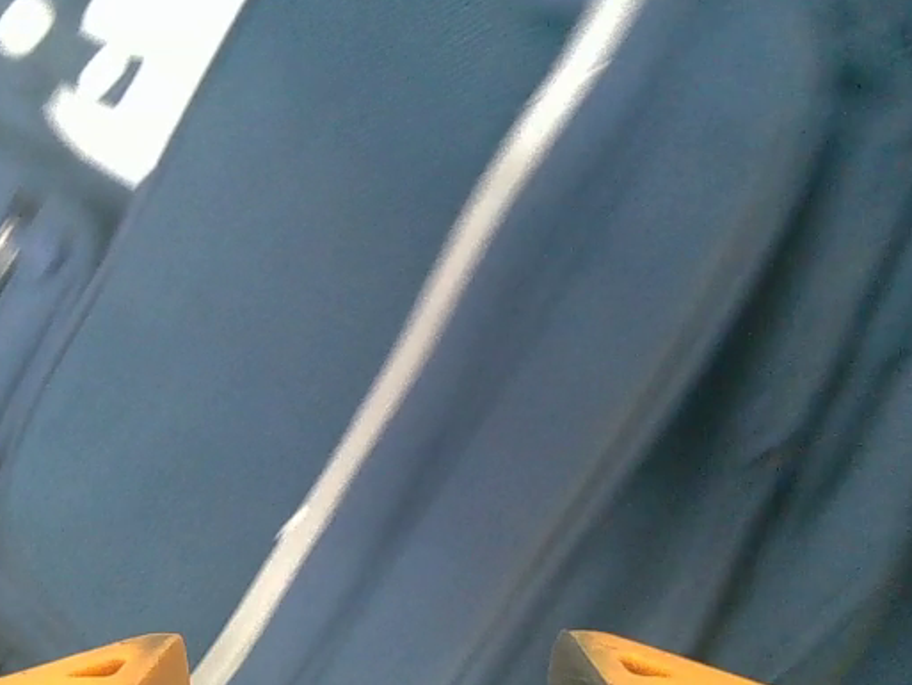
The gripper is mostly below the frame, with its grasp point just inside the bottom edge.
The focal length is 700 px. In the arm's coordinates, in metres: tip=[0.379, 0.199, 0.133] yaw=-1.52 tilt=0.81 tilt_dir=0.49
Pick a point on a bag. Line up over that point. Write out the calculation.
Bag: pixel (578, 481)
Going straight down, the gripper lands at: (497, 637)
Offset right in the picture ≈ 0.020 m
Offset up in the picture ≈ 0.032 m
Picture right, in the arm's axes = (cos(yaw), sin(yaw)) = (cos(-1.52), sin(-1.52)) = (0.051, -0.999)
Picture up, in the arm's axes = (-sin(yaw), cos(yaw)) = (0.999, 0.051)
Move = offset right × picture right + offset up × picture up = 0.020 × (0.051, -0.999) + 0.032 × (0.999, 0.051) = (0.033, -0.018) m
New position = tip + move = (0.379, 0.199) + (0.033, -0.018) = (0.412, 0.181) m
Distance to move = √(0.033² + (-0.018)²) = 0.038 m
Lined up before moving (within 0.02 m)? 0.038 ≥ 0.02, so no
